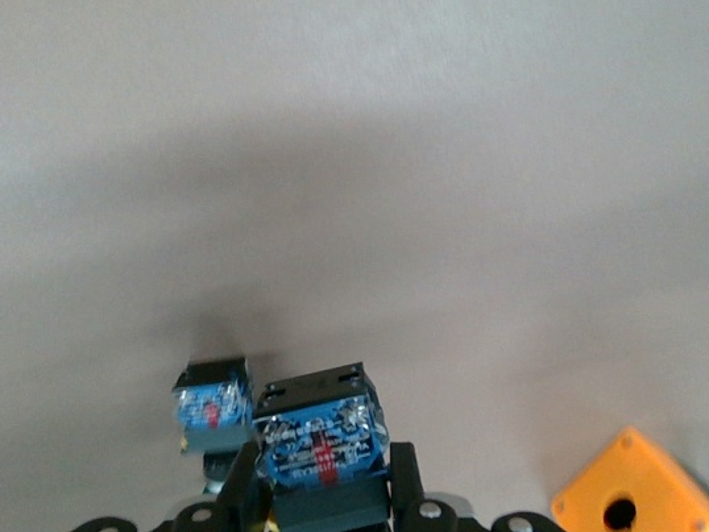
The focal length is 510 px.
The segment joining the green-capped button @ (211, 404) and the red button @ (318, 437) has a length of 13.4 centimeters.
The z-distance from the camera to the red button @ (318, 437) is 14.0 centimeters.
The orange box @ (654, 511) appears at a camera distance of 25.3 centimeters.
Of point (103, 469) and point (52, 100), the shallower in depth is point (52, 100).
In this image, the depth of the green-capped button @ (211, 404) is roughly 25.6 centimeters.
